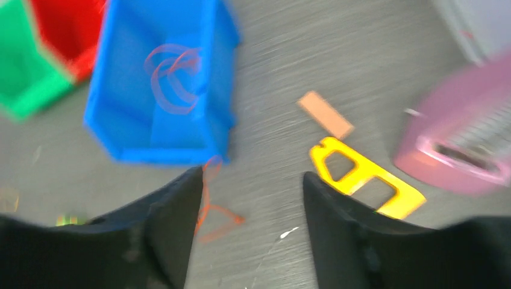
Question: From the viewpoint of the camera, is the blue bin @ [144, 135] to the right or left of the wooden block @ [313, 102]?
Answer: left

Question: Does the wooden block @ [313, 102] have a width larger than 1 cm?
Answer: yes

